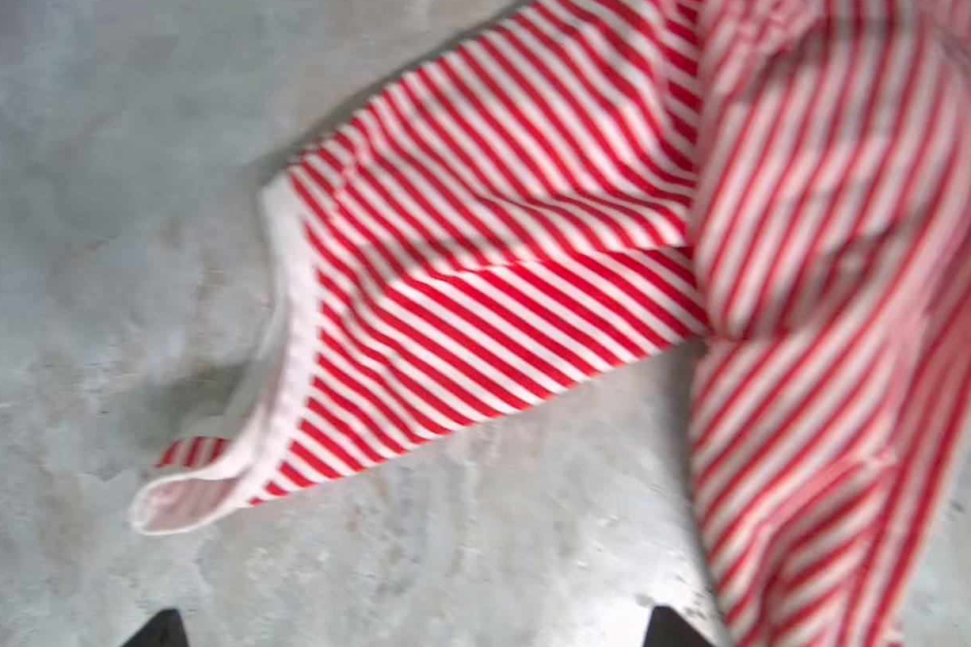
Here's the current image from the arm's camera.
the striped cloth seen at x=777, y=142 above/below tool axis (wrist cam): 54 mm up
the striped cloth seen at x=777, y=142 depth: 201 mm
